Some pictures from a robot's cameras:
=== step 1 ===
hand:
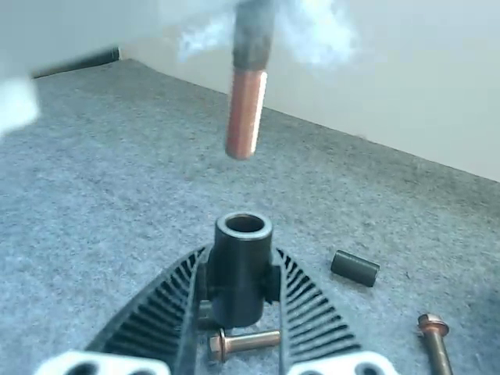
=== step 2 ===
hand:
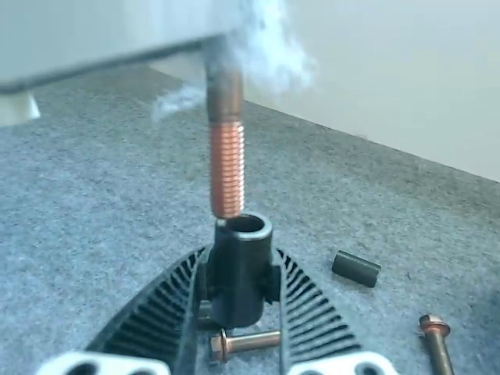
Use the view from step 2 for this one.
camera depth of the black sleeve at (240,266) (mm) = 113
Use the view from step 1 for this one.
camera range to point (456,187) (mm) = 399
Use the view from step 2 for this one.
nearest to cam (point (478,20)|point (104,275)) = point (104,275)
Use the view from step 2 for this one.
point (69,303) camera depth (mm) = 246
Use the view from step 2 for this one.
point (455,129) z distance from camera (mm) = 419
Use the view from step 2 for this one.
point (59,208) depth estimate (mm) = 330
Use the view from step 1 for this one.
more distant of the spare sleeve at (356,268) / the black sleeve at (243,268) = spare sleeve
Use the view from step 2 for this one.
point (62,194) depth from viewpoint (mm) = 346
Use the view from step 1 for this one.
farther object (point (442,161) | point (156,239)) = point (442,161)
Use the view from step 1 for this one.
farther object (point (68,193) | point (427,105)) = point (427,105)
